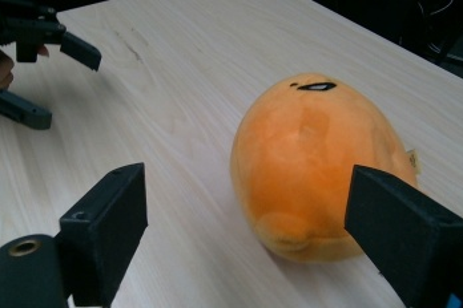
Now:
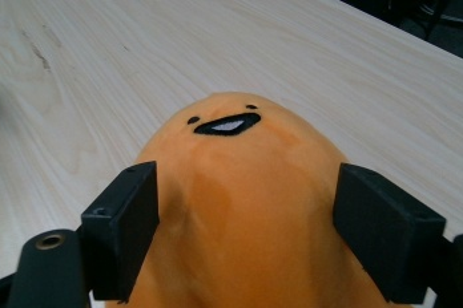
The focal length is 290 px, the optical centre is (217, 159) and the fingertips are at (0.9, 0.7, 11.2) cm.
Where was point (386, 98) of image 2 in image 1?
[403, 101]
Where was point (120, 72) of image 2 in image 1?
[197, 67]
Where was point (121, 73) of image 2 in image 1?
[198, 68]
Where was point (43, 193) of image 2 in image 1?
[150, 144]
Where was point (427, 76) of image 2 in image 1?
[434, 88]
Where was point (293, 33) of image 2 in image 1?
[330, 50]
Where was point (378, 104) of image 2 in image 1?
[397, 105]
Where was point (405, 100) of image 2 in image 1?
[417, 103]
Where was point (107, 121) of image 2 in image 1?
[191, 100]
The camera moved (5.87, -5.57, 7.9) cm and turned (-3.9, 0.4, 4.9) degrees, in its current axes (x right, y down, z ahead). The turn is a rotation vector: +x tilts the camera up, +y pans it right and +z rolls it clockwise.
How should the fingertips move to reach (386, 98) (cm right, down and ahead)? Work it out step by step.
Match in image 1: (403, 101)
Lens distortion: small
Corrected for the turn = (403, 101) rotated by (3.9, -0.4, -4.9) degrees = (397, 65)
Shift in y = 65 - 98 = -33 px
Pixels from centre = 65 - 159 = -94 px
Depth = (focal length * move down - pixels from centre * move ahead) / shift = (290 * (-5.57) - (-94) * 7.9) / (-33) = (-1615.3 - (-742.6)) / (-33) = -872.7 / (-33) = 26.4 cm
Right of the camera = (x - centre x) * depth / focal length = (386 - 217) * 26.4 / 290 = 15.4 cm
Down from the camera = (y - centre y) * depth / focal length = (98 - 159) * 26.4 / 290 = -5.6 cm
From the fingertips = (right, down, depth) - fingertips = (15.4, -5.6, 26.4) - (0.9, 0.7, 11.2) = (14.5, -6.3, 15.2) cm
Between the fingers? no
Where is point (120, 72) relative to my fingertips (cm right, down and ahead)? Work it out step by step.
Match in image 1: (197, 67)
Lens distortion: small
Corrected for the turn = (197, 67) rotated by (3.9, -0.4, -4.9) degrees = (186, 47)
Shift in x = 186 - 120 = 66 px
Pixels from centre = 186 - 217 = -31 px
Depth = (focal length * move right - pixels from centre * move ahead) / shift = (290 * 5.87 - (-31) * 7.9) / 66 = (1702.3 - (-244.9)) / 66 = 1947.2 / 66 = 29.5 cm
Right of the camera = (x - centre x) * depth / focal length = (120 - 217) * 29.5 / 290 = -9.9 cm
Down from the camera = (y - centre y) * depth / focal length = (72 - 159) * 29.5 / 290 = -8.8 cm
From the fingertips = (right, down, depth) - fingertips = (-9.9, -8.8, 29.5) - (0.9, 0.7, 11.2) = (-10.8, -9.5, 18.3) cm
Between the fingers? no
